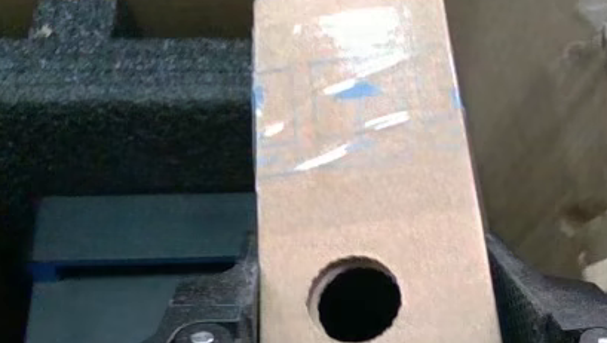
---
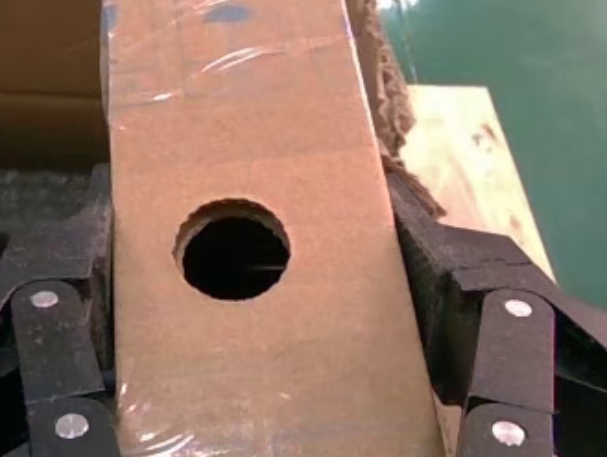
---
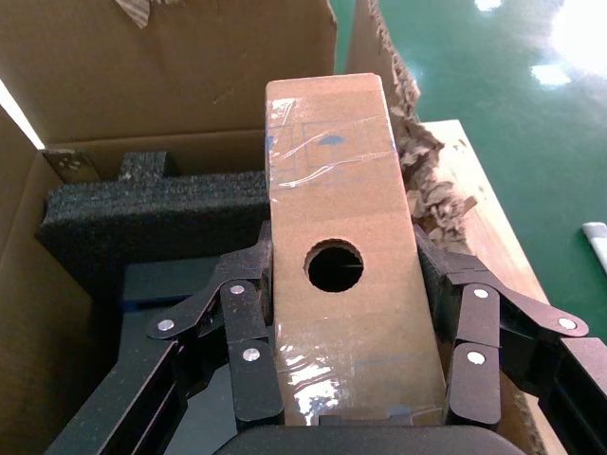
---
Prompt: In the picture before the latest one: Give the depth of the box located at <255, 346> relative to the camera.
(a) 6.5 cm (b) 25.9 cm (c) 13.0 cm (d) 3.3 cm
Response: (c)

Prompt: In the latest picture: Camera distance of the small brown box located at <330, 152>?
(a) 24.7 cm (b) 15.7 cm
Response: (b)

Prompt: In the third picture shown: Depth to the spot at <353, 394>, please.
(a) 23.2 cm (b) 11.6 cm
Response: (b)

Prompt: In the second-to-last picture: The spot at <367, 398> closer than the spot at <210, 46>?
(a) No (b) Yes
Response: (b)

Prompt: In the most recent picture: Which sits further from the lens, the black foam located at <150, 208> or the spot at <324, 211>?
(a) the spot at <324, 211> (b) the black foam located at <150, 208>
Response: (b)

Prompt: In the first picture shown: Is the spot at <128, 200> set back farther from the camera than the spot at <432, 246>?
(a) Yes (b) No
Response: (a)

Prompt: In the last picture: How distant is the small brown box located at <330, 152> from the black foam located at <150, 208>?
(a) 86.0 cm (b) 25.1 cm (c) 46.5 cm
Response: (b)

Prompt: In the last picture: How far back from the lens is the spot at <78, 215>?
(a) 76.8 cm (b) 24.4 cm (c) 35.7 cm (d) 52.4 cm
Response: (c)

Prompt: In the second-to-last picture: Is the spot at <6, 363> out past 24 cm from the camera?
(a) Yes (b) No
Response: (b)

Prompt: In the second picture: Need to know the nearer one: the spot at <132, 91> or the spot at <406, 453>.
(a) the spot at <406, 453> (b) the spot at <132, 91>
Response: (a)

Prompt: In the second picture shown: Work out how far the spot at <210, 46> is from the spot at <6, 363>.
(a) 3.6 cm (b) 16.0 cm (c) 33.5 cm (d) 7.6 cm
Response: (d)

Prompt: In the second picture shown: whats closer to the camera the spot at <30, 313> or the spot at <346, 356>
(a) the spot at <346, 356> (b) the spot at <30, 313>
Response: (b)

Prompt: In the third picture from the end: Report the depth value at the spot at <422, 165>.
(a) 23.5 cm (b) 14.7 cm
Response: (b)

